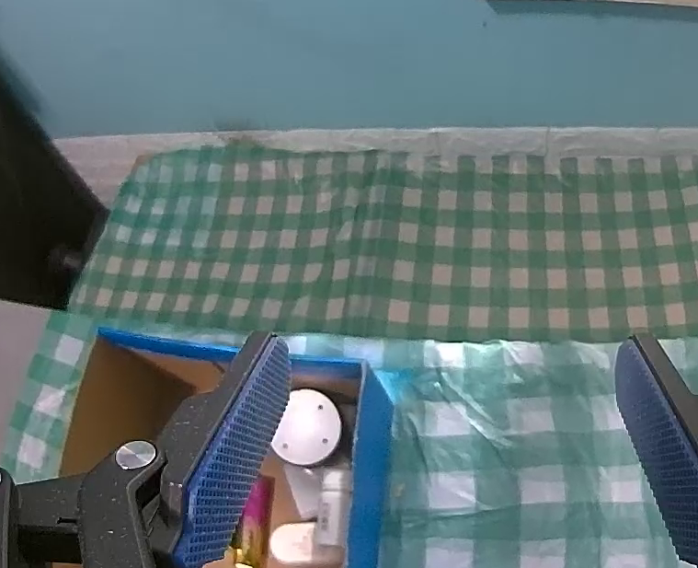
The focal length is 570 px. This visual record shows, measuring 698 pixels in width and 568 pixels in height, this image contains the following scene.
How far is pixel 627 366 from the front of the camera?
0.107 meters

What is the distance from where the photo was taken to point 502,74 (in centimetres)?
81.9

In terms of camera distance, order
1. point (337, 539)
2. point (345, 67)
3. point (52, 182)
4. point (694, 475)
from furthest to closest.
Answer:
point (52, 182)
point (345, 67)
point (337, 539)
point (694, 475)

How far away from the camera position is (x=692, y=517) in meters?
0.074

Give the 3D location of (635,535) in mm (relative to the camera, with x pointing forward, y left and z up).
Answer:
(362, -204, -200)

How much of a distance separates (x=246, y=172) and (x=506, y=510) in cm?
84.5

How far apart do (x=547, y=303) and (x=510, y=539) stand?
0.507m

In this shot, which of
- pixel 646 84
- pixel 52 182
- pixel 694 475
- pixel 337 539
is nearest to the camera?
pixel 694 475

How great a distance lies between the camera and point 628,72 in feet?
2.459

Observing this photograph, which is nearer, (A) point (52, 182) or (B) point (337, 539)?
(B) point (337, 539)

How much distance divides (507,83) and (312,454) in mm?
675

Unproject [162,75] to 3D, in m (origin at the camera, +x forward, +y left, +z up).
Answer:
(0.975, 0.362, 0.370)

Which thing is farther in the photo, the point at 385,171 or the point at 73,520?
the point at 385,171

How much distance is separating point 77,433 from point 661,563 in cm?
45.0

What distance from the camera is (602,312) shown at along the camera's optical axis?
0.799 meters

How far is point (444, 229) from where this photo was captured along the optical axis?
920 mm

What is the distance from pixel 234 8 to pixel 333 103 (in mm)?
248

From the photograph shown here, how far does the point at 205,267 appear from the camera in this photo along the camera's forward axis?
1.025 m

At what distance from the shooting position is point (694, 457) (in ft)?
0.247

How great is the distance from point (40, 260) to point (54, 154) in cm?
25.4

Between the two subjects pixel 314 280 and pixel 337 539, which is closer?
pixel 337 539

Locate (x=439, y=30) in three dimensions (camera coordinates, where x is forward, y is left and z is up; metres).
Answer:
(0.772, -0.126, 0.371)

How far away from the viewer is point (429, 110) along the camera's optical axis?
92.5cm
